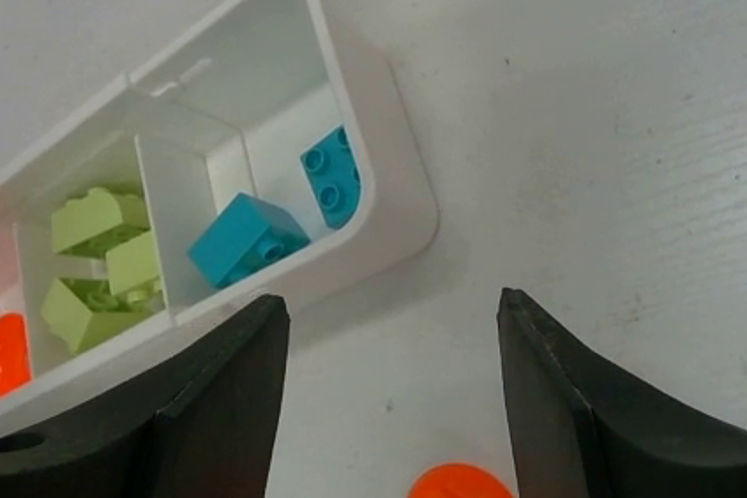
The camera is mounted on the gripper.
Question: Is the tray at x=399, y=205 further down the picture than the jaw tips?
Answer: no

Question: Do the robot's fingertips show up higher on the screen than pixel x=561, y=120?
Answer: no

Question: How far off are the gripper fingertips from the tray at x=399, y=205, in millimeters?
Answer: 68 millimeters

